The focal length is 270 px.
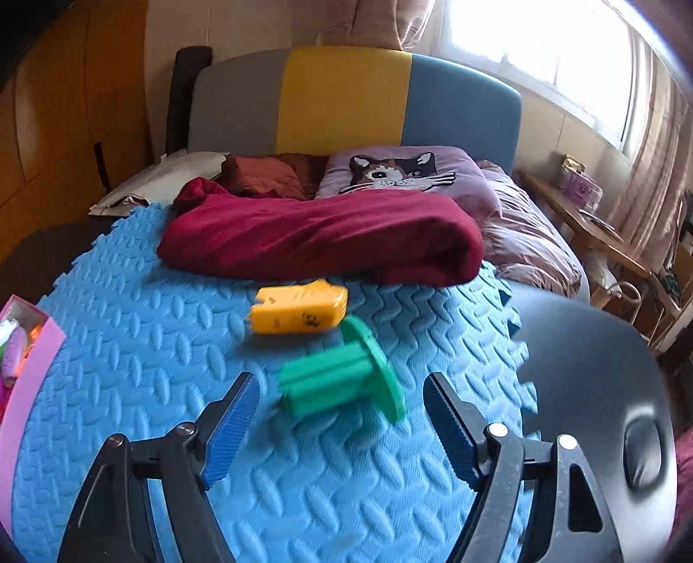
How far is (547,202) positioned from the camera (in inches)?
26.42

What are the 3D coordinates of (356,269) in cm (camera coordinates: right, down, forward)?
(1.3, -2.7, 21.7)

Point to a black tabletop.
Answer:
(585, 368)

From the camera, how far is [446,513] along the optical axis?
112 mm

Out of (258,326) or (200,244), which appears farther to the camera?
(200,244)

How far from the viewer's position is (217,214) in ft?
0.802

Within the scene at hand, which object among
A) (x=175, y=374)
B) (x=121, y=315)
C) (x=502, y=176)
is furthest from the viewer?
(x=502, y=176)

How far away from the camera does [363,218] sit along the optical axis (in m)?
0.219

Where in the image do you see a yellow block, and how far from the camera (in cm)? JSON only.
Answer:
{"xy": [299, 314], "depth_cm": 18.0}

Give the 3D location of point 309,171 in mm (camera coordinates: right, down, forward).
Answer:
(-82, -352, 653)

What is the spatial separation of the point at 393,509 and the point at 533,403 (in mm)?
142

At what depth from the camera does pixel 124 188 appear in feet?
1.687

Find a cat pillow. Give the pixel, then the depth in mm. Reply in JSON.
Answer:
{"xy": [399, 173], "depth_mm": 522}

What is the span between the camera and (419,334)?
0.674ft

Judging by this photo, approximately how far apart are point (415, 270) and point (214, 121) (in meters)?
0.899

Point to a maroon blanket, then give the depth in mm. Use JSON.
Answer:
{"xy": [321, 234], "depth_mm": 215}

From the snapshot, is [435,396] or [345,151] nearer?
[435,396]

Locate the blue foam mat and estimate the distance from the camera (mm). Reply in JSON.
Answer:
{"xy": [152, 347], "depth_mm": 171}

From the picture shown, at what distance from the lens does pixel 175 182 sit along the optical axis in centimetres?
47.1

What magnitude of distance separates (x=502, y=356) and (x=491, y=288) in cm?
9.3

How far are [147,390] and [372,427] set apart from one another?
6.24 inches

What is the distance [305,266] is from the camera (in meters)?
0.219
